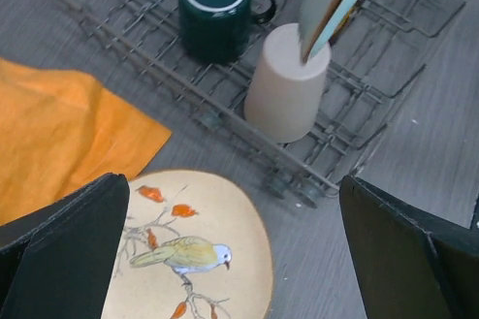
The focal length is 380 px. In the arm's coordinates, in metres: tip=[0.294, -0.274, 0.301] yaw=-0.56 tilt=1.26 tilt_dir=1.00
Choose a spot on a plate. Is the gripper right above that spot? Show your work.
Plate: at (183, 309)
Where the gripper would land: (229, 250)
Gap right in the image ~ -0.046 m
Gap up in the image ~ -0.056 m
Image right, in the arm's axes = (cos(yaw), sin(yaw)) = (cos(-0.56), sin(-0.56)) = (0.847, -0.531)
Image up, in the arm's axes = (-sin(yaw), cos(yaw)) = (0.531, 0.847)
Move = gap right * image right + gap up * image up = -0.046 * (0.847, -0.531) + (-0.056) * (0.531, 0.847) = (-0.069, -0.023) m
Target = tip + move = (0.294, -0.274) + (-0.069, -0.023) = (0.225, -0.297) m
Distance to move = sqrt((-0.069)**2 + (-0.023)**2) = 0.073 m
Lined up (within 0.02 m)? 0.073 >= 0.02, so no
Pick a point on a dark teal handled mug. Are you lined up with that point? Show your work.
Dark teal handled mug: at (215, 13)
Where the gripper would land: (229, 250)
Gap right in the image ~ -0.017 m
Gap up in the image ~ 0.234 m
Image right, in the arm's axes = (cos(yaw), sin(yaw)) = (cos(-0.56), sin(-0.56)) = (0.847, -0.531)
Image up, in the arm's axes = (-sin(yaw), cos(yaw)) = (0.531, 0.847)
Move = gap right * image right + gap up * image up = -0.017 * (0.847, -0.531) + 0.234 * (0.531, 0.847) = (0.110, 0.207) m
Target = tip + move = (0.294, -0.274) + (0.110, 0.207) = (0.404, -0.067) m
Distance to move = sqrt(0.110**2 + 0.207**2) = 0.234 m
Lined up (within 0.02 m)? 0.234 >= 0.02, so no
